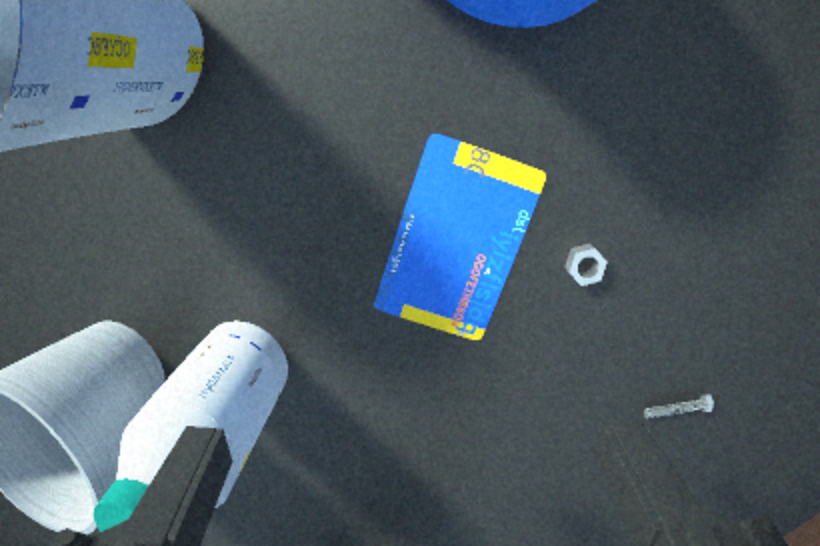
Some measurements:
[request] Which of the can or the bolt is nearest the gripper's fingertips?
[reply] The can is the closer one.
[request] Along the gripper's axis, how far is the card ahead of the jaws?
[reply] About 119 millimetres along the axis.
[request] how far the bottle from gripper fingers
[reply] Estimated at 104 millimetres.
